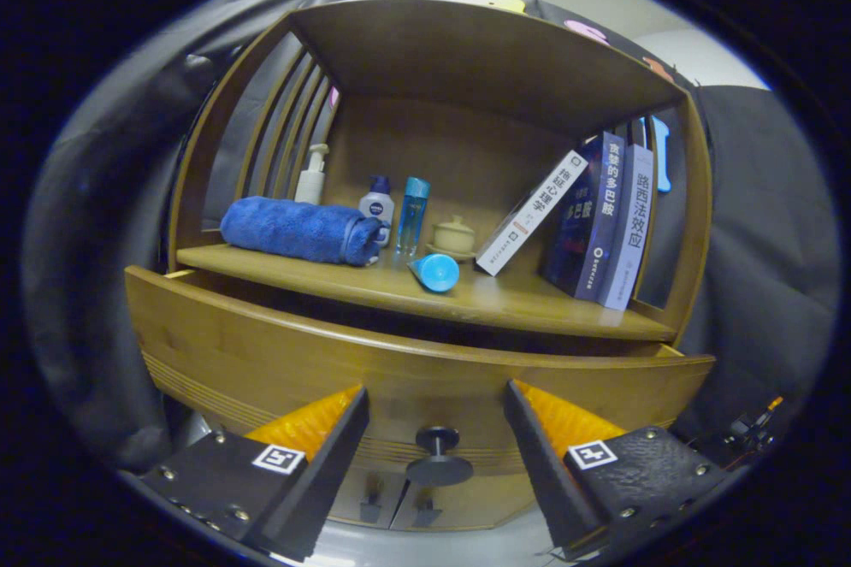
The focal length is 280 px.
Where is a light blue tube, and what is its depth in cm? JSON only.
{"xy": [434, 271], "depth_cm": 21.4}
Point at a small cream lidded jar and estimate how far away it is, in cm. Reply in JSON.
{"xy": [452, 237], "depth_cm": 42.1}
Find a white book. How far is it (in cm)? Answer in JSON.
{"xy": [531, 213], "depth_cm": 35.6}
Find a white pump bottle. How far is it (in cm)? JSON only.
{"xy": [311, 177], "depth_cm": 39.4}
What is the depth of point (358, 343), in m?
0.138
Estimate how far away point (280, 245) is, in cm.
24.0
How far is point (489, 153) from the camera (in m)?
0.493
